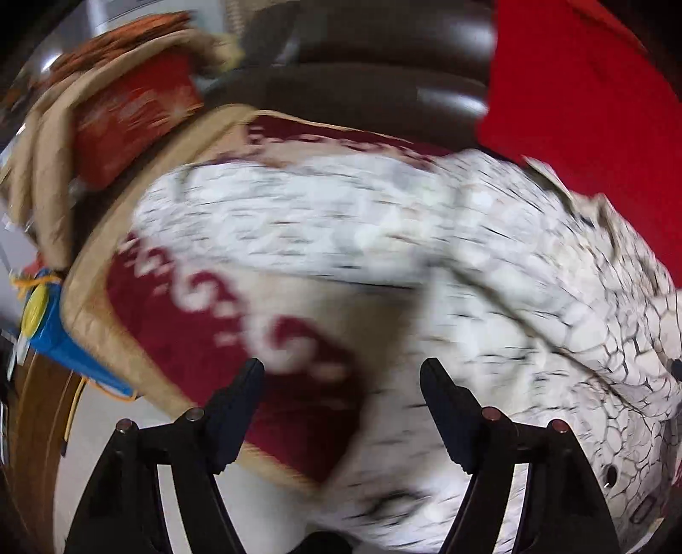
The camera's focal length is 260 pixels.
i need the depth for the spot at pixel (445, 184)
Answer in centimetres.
21.7 centimetres
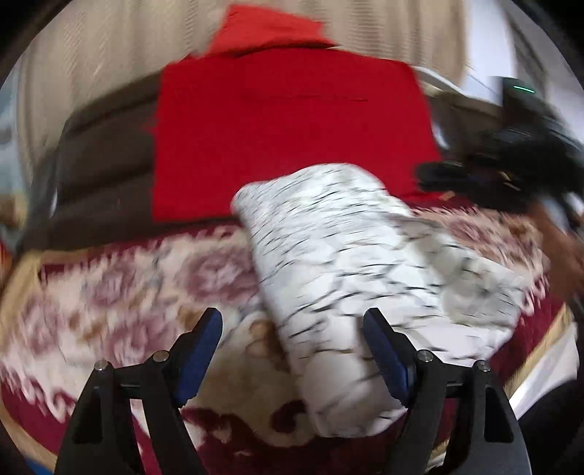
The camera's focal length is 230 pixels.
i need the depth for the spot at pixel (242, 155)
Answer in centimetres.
59.4 centimetres
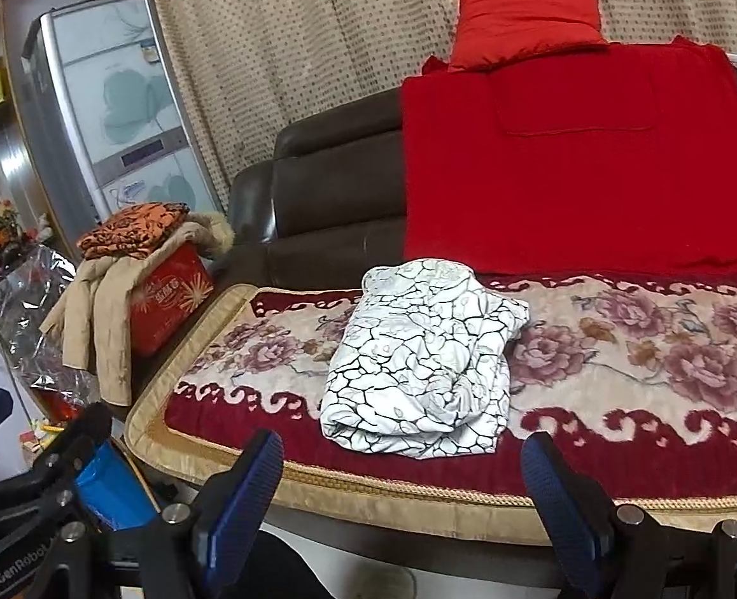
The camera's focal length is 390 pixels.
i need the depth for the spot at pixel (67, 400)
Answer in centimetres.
104.1 centimetres
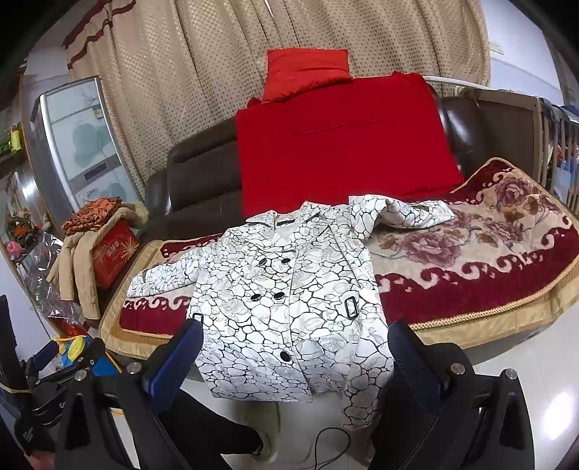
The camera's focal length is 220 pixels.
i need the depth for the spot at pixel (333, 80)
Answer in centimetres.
75.7 centimetres
